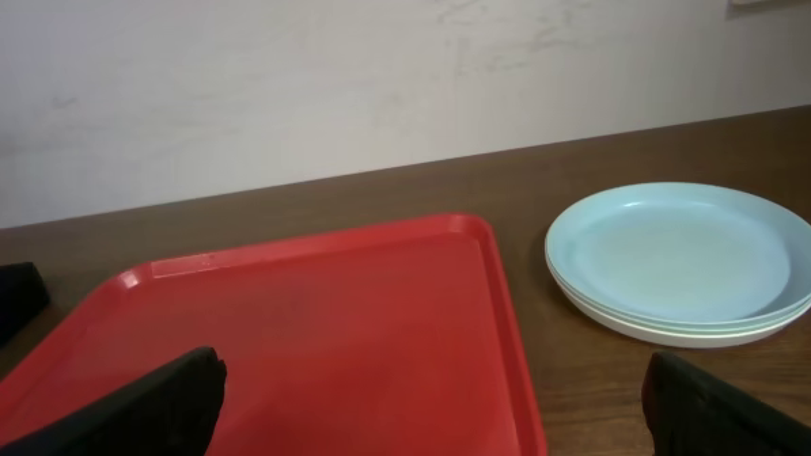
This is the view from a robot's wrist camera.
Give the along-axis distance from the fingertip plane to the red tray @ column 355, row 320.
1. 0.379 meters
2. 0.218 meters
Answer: 2. 0.218 meters
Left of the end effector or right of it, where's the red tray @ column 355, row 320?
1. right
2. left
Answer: 2. left
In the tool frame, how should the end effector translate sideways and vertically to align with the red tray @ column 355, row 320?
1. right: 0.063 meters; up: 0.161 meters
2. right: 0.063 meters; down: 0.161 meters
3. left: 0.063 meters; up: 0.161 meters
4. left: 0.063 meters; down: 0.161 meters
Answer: 4. left: 0.063 meters; down: 0.161 meters
